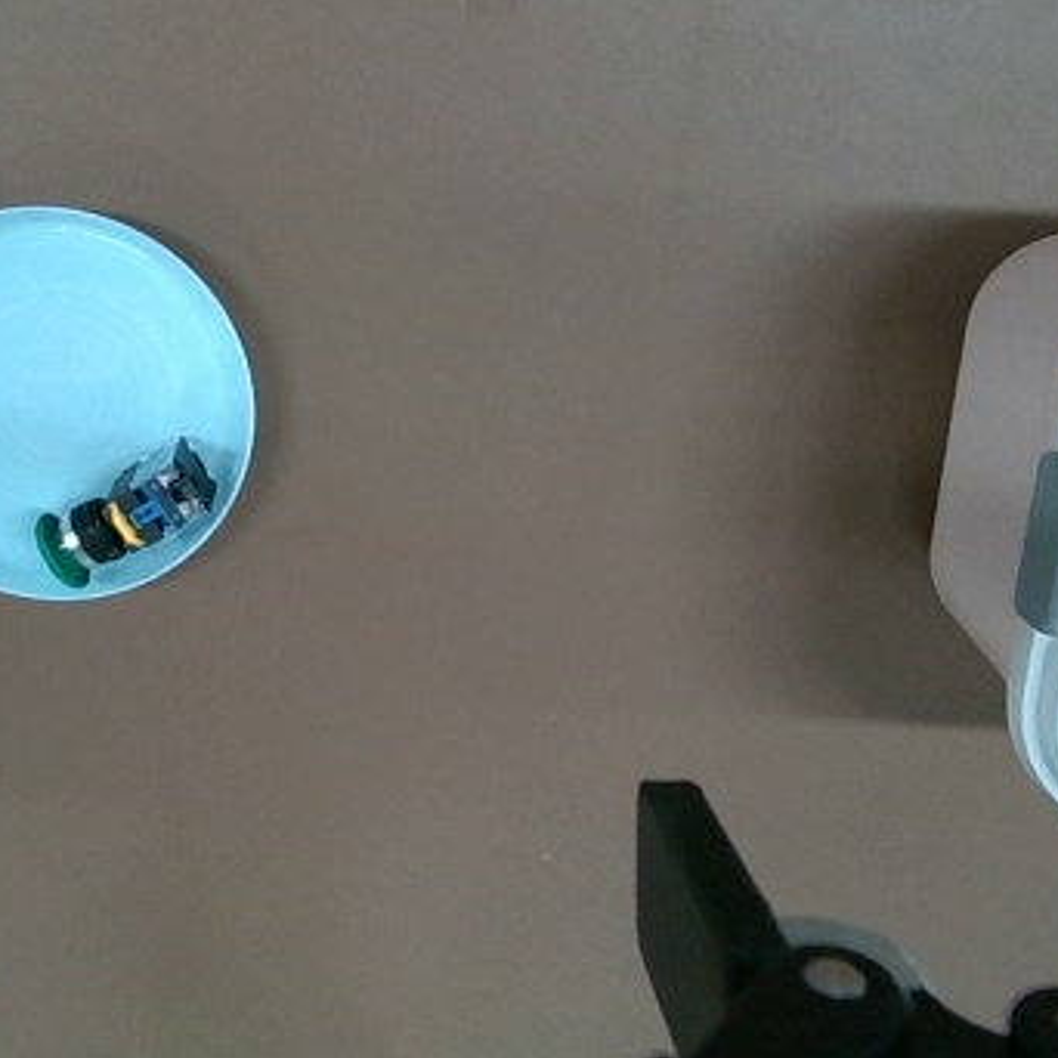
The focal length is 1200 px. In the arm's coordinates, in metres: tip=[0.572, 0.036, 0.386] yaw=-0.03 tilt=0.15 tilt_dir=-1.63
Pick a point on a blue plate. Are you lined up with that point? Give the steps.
Blue plate: at (38, 344)
Going straight down, the gripper lands at: (348, 287)
Error right in the picture ≈ -0.143 m
Error up in the picture ≈ -0.022 m
Picture right, in the arm's axes = (cos(yaw), sin(yaw)) = (cos(-0.03), sin(-0.03)) = (1.000, -0.030)
Picture up, in the arm's axes = (-sin(yaw), cos(yaw)) = (0.030, 1.000)
Move = error right × picture right + error up × picture up = -0.143 × (1.000, -0.030) + (-0.022) × (0.030, 1.000) = (-0.144, -0.018) m
New position = tip + move = (0.572, 0.036) + (-0.144, -0.018) = (0.428, 0.018) m
Distance to move = √((-0.144)² + (-0.018)²) = 0.145 m
Lined up (within 0.02 m)? 0.145 ≥ 0.02, so no
